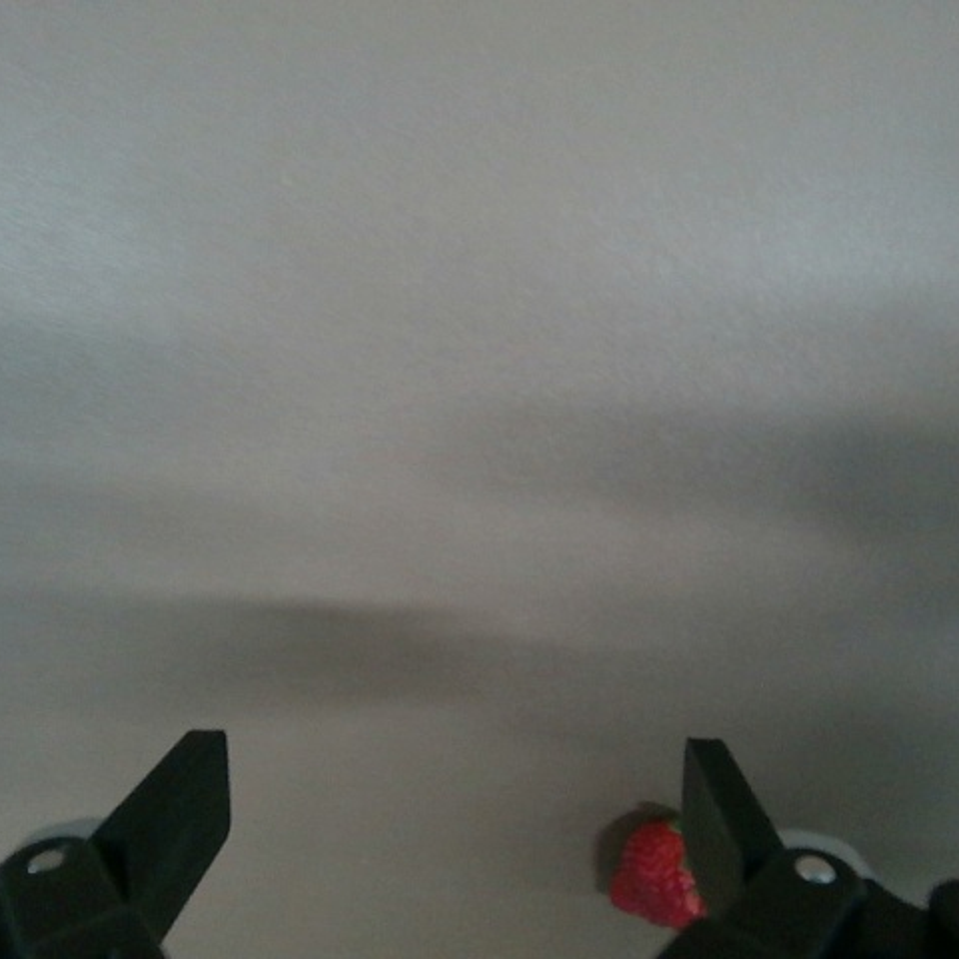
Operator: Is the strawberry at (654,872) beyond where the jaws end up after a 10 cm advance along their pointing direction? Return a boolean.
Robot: False
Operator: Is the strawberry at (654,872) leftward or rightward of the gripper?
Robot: right
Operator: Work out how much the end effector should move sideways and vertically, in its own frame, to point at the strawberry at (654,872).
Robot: Right: 5.6 cm / down: 6.1 cm
